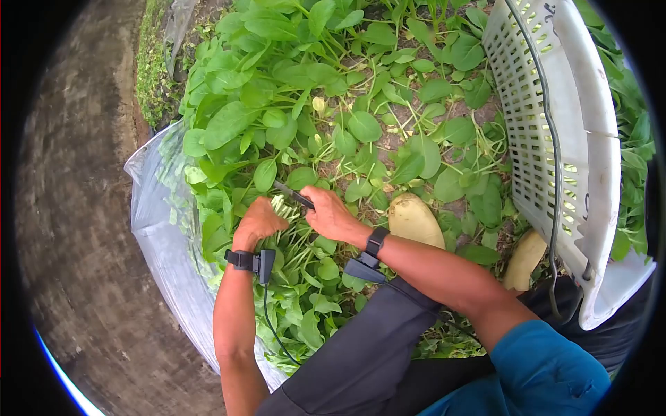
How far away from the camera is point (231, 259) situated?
0.345 m

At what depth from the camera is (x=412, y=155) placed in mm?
368

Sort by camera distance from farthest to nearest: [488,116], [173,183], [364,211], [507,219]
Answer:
[173,183] > [364,211] > [507,219] > [488,116]

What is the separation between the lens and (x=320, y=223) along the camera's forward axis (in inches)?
15.30

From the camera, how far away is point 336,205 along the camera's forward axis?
0.394 meters

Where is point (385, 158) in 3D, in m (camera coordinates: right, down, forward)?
(0.098, -0.101, 0.417)

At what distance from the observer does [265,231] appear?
39.6 centimetres

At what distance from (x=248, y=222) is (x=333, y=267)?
203 mm

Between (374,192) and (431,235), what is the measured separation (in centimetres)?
15.0

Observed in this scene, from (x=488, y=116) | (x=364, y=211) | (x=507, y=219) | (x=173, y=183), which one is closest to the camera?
(x=488, y=116)

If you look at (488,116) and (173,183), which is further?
(173,183)

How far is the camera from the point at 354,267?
33.4cm

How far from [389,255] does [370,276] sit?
48 mm

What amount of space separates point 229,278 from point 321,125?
1.243 feet

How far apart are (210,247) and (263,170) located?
0.211 meters

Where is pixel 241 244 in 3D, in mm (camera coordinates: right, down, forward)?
(-172, 67, 354)

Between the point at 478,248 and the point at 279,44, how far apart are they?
543mm

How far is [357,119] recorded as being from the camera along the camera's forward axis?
0.370 meters

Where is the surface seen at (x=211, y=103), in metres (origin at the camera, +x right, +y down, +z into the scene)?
(-0.267, -0.222, 0.353)

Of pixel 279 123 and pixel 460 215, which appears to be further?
pixel 460 215

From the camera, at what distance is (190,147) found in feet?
1.199

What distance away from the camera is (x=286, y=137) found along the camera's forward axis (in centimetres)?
40.8

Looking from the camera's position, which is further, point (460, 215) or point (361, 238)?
point (460, 215)
